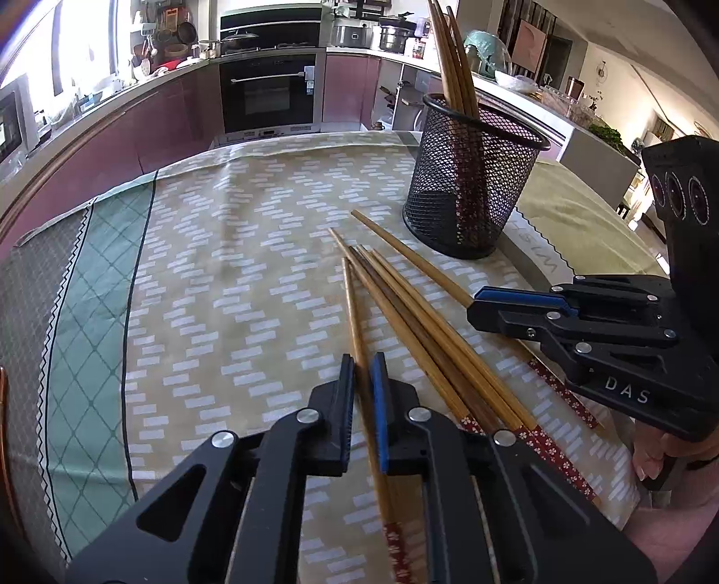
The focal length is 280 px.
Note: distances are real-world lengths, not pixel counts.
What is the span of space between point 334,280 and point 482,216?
104mm

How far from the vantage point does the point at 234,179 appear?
0.209 m

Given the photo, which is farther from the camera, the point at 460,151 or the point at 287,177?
the point at 287,177

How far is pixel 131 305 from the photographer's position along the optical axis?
0.131 meters

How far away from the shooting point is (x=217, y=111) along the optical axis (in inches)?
63.56

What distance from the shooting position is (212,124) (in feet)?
5.523

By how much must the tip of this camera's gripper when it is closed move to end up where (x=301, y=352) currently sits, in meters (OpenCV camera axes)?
(-0.029, -0.004, 0.002)

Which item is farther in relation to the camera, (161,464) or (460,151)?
(460,151)

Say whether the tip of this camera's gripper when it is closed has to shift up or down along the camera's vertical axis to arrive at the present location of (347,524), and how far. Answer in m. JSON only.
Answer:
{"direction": "down", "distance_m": 0.061}

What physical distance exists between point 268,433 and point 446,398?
0.085 meters

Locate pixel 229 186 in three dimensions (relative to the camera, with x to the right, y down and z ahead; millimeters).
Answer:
(-112, -89, 204)

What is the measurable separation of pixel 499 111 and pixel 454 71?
47 millimetres

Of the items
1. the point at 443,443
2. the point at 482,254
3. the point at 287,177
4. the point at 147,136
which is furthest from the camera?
the point at 147,136

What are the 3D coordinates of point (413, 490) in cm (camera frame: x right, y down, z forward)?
(2.3, 8.6, 9.5)

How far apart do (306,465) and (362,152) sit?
276 mm

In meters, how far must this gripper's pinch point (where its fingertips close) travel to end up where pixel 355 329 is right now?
0.019

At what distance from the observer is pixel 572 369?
0.259 ft

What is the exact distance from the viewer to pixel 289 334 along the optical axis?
0.137m

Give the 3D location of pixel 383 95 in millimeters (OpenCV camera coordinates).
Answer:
(158, -1388, 1612)

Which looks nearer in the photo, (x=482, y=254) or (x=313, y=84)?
(x=482, y=254)

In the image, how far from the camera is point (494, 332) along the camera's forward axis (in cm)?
13.7

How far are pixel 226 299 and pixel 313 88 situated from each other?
229.0 centimetres

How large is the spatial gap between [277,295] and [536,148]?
0.171m

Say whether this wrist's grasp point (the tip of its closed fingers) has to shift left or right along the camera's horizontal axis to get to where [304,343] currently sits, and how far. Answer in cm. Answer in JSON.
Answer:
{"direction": "left", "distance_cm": 2.8}

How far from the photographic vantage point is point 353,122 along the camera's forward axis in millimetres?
2097

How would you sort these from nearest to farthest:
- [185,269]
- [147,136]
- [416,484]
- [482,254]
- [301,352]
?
[416,484], [301,352], [185,269], [482,254], [147,136]

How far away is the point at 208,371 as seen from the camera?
0.118 m
